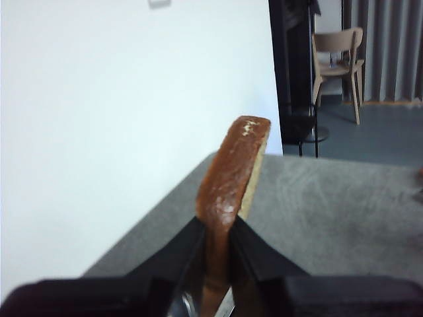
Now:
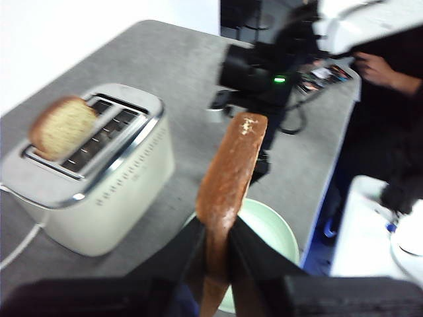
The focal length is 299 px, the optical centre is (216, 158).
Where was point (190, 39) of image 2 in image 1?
[272, 165]
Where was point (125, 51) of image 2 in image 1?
hidden
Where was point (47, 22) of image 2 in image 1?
[129, 169]
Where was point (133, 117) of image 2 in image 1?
hidden
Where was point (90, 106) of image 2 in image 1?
hidden
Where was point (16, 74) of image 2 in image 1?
[95, 229]
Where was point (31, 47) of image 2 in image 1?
[112, 198]
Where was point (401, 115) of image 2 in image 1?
out of view
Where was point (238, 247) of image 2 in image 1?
on the gripper
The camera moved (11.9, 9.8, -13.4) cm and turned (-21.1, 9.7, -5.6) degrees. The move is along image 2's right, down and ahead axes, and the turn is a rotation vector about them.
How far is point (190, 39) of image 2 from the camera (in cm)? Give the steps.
Match in image 1: (272, 165)
Lens distortion: small
Without the rotation = (272, 165) rotated by (21.1, -9.7, 5.6) degrees = (227, 55)
Parallax in x = 227 - 190 = 37 px
Pixels from centre = 227 - 216 = 11 px
Depth = (focal length · move right - pixels from centre · move ahead) / parallax = (299 · 11.9 - 11 · (-13.4)) / 37 = (3558.1 - (-147.4)) / 37 = 3705.5 / 37 = 100.1 cm
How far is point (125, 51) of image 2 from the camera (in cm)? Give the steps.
Match in image 1: hidden, so can't triangulate
Depth ≈ 97.1 cm
